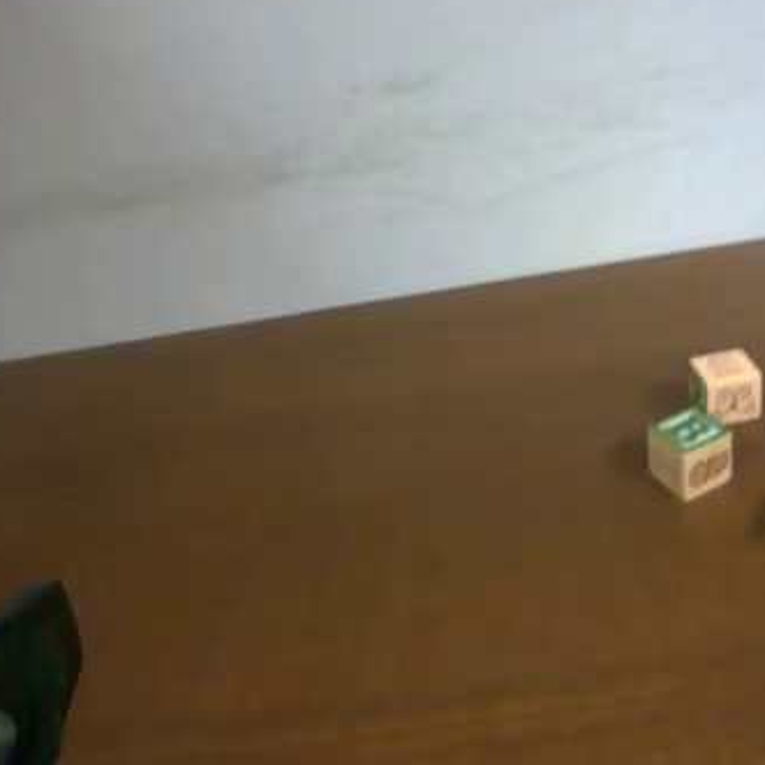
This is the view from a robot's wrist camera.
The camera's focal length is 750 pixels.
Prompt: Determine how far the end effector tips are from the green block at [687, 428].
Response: Distance is 30.9 centimeters.

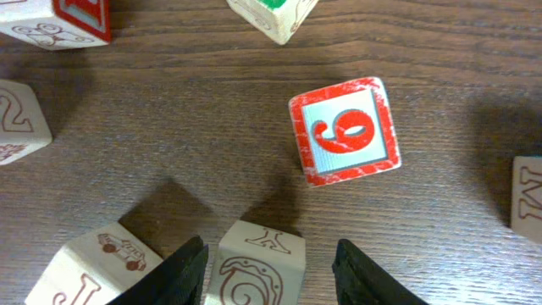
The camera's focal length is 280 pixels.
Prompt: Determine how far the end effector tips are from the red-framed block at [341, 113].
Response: Distance is 5.3 centimeters.

